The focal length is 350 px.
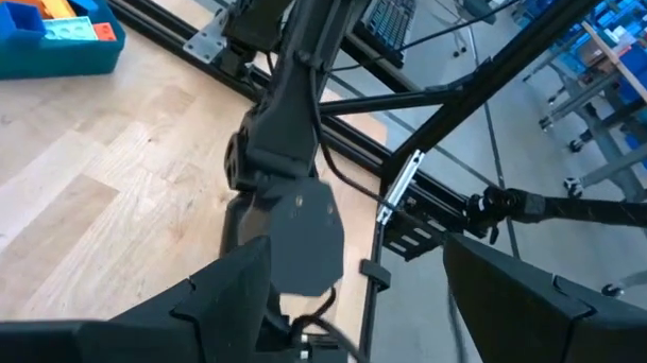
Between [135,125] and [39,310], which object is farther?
[135,125]

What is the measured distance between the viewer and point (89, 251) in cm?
37.0

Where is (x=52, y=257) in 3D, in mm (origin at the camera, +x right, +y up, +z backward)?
(-279, -78, -350)

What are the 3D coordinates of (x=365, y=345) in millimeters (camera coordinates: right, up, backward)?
(60, -232, -481)

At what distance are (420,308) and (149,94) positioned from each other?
1.57 metres

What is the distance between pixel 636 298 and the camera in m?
2.57

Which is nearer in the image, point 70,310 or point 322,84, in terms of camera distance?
point 322,84

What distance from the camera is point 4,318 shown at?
1.007ft

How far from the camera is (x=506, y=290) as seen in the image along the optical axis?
74 mm

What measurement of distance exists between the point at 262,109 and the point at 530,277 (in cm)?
24.5

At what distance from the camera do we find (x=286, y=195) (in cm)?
21.6

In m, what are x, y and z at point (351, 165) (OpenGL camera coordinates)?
(0.055, 0.032, -0.686)

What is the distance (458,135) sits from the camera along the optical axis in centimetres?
286.0

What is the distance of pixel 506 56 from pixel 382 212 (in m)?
0.32

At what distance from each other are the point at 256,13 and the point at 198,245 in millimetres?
356

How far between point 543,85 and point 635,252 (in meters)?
2.41

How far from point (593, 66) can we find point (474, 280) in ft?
17.02

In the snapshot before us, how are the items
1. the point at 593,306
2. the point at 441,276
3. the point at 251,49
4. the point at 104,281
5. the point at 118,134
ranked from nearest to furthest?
the point at 593,306 < the point at 104,281 < the point at 118,134 < the point at 251,49 < the point at 441,276

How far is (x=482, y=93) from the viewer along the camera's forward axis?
53.3cm

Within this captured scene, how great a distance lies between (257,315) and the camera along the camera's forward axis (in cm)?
9.0

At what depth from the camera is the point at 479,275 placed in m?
0.08

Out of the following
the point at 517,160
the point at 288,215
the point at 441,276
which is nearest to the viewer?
the point at 288,215
